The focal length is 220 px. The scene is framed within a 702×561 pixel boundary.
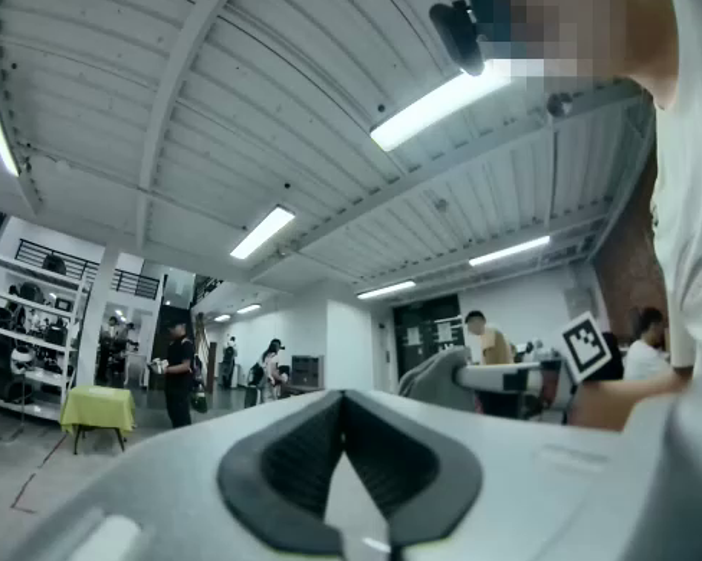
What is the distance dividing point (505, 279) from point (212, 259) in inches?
250.57

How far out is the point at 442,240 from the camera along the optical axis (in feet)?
11.294

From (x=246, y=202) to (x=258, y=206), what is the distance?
0.148 metres

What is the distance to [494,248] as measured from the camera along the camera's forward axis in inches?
130.19

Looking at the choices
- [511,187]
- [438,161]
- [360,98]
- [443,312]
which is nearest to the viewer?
[360,98]

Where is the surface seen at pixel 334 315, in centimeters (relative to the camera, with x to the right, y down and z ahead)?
(-33.9, 73.9, 446.2)

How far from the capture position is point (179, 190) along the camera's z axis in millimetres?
1966

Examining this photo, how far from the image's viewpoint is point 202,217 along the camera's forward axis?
2.477 metres

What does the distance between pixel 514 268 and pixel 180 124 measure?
19.511 ft

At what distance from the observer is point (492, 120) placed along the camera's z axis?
57.20 inches

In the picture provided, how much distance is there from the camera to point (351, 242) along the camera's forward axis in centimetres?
337.7

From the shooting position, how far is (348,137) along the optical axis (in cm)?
168.9

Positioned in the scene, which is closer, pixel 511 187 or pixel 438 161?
pixel 438 161

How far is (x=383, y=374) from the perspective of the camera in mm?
5228

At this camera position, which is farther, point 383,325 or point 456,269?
point 383,325

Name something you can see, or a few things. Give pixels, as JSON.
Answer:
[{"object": "yellow-covered table", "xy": [99, 409]}]

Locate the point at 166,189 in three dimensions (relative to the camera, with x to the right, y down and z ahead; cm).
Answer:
(-211.0, -108.0, 190.6)

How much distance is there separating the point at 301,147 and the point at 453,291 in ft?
15.085
